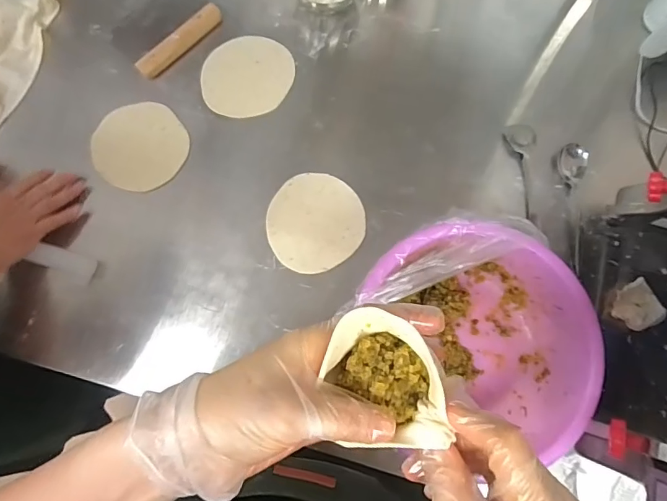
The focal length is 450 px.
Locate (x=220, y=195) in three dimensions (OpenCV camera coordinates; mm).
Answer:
(-158, -79, 629)

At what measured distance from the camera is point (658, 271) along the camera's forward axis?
24.24 inches

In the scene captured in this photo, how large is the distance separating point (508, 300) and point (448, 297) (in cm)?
8.9

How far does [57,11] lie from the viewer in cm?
67.1

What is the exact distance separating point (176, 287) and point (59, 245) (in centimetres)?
16.6

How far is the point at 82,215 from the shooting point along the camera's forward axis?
2.046 feet

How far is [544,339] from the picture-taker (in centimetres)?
56.2

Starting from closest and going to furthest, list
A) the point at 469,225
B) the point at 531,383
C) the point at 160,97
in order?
1. the point at 469,225
2. the point at 531,383
3. the point at 160,97

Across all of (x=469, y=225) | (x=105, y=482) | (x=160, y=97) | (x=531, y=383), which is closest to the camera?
(x=105, y=482)

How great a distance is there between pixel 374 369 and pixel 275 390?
5.6cm

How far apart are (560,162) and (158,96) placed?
588 millimetres

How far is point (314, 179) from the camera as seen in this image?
2.034 ft

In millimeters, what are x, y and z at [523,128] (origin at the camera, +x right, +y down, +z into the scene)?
(278, -179, 635)

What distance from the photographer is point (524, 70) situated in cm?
87.1

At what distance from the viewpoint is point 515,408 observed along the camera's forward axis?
1.818 ft

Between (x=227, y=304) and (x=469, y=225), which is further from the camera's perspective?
(x=227, y=304)

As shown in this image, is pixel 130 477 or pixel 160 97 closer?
pixel 130 477

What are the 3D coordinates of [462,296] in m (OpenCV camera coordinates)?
(0.165, 0.057, 0.567)

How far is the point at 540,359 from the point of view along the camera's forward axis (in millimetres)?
562

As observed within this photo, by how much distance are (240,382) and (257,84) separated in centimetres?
52.6

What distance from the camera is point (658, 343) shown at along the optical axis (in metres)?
0.59

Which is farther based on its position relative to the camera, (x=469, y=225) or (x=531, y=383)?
(x=531, y=383)

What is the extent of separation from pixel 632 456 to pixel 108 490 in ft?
1.52
